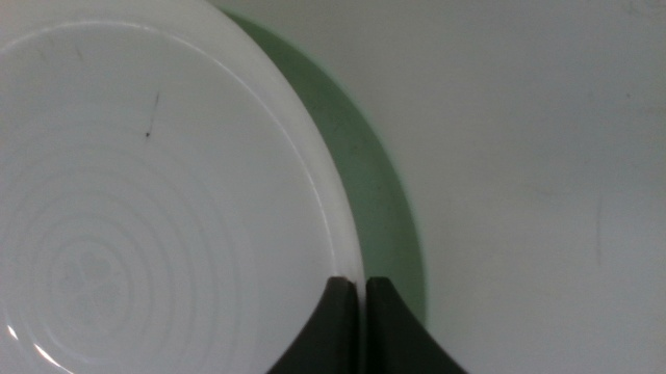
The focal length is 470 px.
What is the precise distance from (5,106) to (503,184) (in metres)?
0.157

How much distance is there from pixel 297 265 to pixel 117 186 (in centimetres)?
5.9

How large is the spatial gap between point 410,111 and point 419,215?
35mm

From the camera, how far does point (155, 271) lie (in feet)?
0.466

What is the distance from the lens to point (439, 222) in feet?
0.515

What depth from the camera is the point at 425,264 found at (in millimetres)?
159

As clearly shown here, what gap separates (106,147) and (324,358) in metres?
0.100

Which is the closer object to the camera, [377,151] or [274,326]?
[274,326]

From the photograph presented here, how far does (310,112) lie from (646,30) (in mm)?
106

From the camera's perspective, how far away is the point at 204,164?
13.7 centimetres

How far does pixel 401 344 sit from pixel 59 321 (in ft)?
0.393

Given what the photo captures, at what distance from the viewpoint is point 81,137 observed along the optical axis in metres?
0.142

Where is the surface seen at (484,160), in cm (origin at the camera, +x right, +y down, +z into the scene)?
(4.9, -0.8, 15.3)

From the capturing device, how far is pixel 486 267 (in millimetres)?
154

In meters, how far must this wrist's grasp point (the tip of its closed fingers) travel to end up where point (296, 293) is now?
0.025

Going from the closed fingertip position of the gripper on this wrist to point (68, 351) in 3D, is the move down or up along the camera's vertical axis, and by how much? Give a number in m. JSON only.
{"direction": "down", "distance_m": 0.021}

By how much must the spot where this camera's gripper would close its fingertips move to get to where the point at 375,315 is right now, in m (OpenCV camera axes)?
(0.002, -0.005, -0.023)

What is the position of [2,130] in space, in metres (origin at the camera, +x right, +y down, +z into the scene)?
(-0.102, -0.017, 0.145)

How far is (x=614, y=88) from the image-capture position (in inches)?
5.63

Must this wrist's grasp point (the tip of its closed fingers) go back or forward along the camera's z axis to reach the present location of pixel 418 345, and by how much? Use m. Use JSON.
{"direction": "back", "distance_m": 0.035}

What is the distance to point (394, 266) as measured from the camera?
161 millimetres

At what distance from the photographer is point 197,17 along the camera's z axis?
15.6cm

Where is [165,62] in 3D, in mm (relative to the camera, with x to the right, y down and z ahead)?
(-48, -36, 137)
